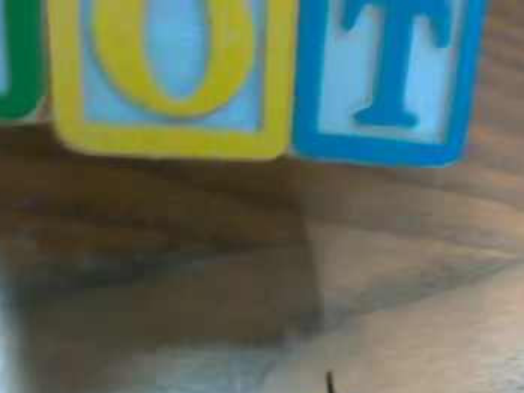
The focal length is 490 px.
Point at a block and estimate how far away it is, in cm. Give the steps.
Location: (171, 80)
Edge pixels: (53, 80), (292, 80)
Apparent size = 292 - 53 = 239 px
Physical size ≈ 3.0 cm
Distance = focal length × physical size / apparent size = 490 × 3.0 / 239 = 6.2 cm
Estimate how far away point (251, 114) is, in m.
0.067
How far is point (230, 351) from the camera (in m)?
0.108
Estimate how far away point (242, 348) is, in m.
0.109
